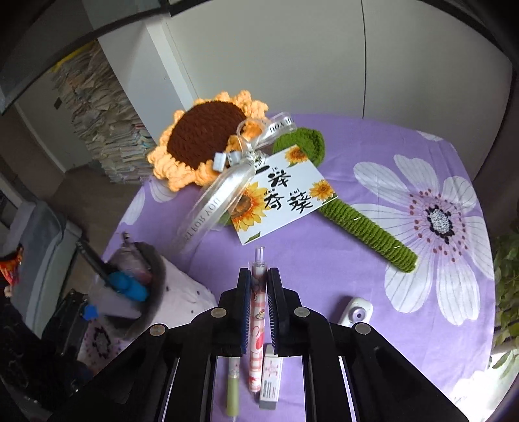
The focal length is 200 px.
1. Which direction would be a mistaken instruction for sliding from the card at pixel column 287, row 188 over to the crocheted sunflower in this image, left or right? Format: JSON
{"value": "right"}
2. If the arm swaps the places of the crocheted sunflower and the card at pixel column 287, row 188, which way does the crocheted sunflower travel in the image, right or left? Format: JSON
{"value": "right"}
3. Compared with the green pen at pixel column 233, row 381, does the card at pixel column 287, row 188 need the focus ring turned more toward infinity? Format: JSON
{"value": "yes"}
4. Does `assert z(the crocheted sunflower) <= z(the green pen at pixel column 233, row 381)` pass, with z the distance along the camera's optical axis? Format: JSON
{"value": "no"}
